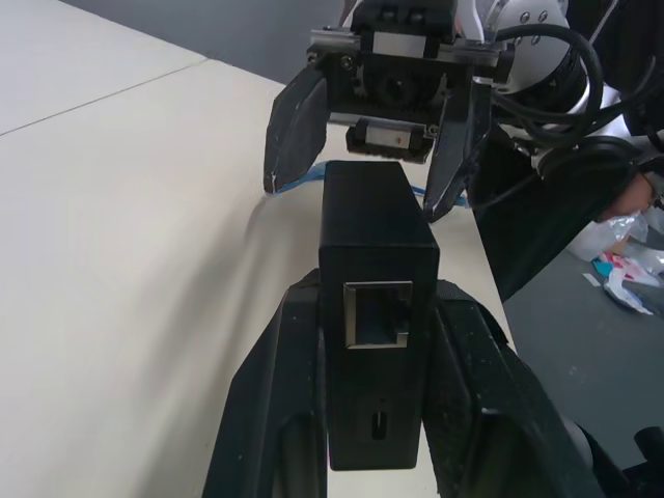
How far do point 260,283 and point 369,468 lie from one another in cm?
16.9

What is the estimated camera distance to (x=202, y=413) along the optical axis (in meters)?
0.171

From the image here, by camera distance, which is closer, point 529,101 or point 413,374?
point 413,374

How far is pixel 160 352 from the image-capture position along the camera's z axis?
18.7 cm

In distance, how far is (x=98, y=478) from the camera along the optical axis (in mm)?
140

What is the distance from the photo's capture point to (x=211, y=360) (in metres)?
0.192

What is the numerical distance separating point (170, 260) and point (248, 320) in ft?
0.198

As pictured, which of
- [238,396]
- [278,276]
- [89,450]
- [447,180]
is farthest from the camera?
[278,276]

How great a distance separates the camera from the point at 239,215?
0.295 m

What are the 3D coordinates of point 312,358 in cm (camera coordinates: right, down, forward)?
(-0.3, 1.7, 6.6)

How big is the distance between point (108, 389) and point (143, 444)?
1.13 inches

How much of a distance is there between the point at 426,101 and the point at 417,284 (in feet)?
0.373

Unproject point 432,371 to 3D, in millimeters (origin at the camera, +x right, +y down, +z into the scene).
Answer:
(18, 22, 75)

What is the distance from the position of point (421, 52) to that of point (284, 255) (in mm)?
157

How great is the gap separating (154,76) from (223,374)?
1.326ft

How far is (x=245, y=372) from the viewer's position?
66 mm

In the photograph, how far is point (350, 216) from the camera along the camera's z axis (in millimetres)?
82

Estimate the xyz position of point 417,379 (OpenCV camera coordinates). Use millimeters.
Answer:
(16, 24, 77)

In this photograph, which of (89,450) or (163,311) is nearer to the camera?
(89,450)

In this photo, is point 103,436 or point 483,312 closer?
point 483,312

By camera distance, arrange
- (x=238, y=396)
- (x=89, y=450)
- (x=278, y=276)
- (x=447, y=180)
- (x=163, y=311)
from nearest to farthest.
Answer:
(x=238, y=396)
(x=447, y=180)
(x=89, y=450)
(x=163, y=311)
(x=278, y=276)

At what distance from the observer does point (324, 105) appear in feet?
0.532

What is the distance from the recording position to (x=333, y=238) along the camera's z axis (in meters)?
0.074
